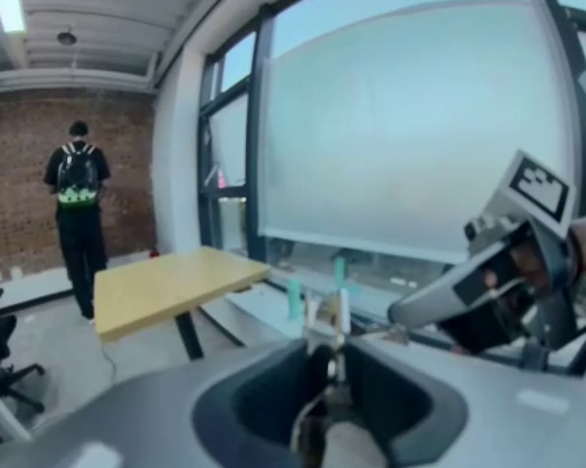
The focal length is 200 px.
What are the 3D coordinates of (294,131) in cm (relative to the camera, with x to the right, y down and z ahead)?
(-0.4, -62.3, 114.5)

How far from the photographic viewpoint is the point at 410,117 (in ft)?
2.28

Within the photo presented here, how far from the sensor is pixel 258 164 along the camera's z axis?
4.350ft

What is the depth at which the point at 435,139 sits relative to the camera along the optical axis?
643mm

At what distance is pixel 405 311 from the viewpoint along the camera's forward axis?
0.12 meters

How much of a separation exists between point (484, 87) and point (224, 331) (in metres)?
2.05

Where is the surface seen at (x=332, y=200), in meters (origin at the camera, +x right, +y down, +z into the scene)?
(0.207, -0.180, 1.030)

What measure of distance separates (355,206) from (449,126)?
1.825ft

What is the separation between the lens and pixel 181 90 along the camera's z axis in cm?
163.6

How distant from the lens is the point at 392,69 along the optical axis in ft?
2.31

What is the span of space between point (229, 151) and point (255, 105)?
60.1cm

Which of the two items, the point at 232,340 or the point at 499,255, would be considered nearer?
the point at 499,255

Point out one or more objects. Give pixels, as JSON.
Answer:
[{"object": "backpack", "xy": [77, 173]}]

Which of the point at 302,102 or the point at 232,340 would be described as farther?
the point at 232,340

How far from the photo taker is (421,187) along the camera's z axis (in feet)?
2.35

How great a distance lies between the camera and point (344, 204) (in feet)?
3.23

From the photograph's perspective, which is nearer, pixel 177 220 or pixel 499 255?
pixel 499 255

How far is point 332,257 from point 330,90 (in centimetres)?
96.0
